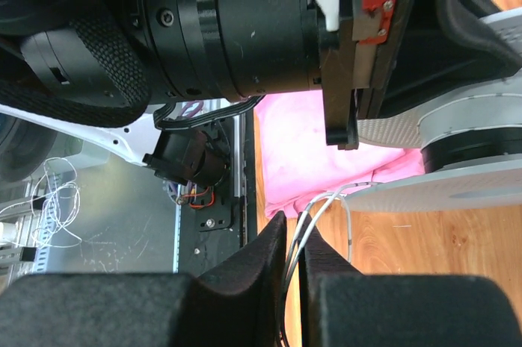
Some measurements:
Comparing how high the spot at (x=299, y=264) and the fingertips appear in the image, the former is lower.
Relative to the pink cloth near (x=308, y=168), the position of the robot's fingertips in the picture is lower.
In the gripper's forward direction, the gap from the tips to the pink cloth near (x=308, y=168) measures 223 millimetres.
